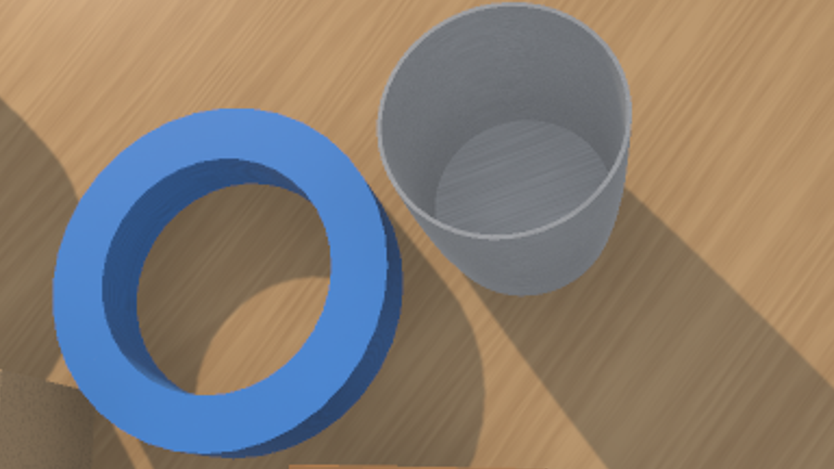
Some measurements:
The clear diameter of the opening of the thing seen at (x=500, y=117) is 6.0 centimetres.
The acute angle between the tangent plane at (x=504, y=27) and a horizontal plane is 90°.
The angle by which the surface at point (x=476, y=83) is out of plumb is 2°.
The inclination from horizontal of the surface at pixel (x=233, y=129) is 0°.
